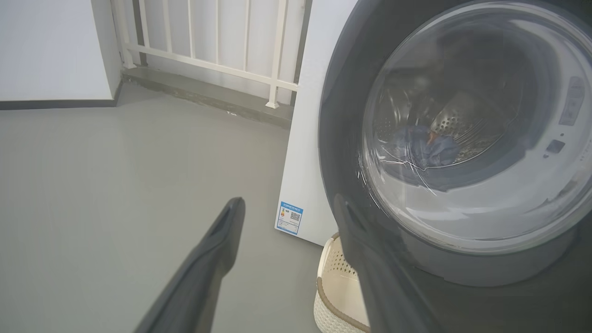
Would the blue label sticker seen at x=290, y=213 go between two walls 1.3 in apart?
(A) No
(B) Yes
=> A
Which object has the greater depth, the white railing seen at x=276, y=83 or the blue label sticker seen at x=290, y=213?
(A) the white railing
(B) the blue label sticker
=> A
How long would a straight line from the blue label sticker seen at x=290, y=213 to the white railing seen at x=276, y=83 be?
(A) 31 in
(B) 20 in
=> A
